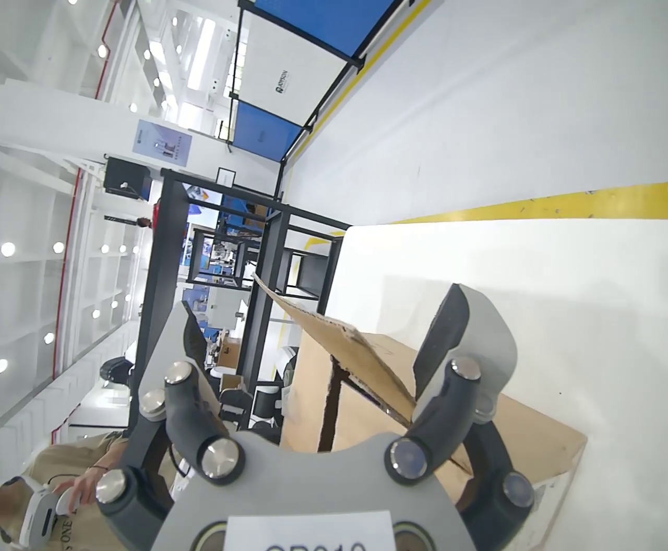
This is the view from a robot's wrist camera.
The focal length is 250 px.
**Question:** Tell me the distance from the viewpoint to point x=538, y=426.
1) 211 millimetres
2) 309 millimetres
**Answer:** 1

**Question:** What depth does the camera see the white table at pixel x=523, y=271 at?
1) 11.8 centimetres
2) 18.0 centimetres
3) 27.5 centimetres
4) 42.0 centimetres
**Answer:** 3

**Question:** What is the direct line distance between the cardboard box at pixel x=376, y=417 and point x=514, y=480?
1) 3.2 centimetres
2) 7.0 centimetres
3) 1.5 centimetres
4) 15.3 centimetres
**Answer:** 4

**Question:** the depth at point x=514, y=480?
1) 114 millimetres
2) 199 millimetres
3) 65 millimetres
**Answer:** 3

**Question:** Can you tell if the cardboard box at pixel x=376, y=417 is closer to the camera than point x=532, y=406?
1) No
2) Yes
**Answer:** 2

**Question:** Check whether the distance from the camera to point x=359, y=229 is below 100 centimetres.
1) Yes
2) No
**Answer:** 1

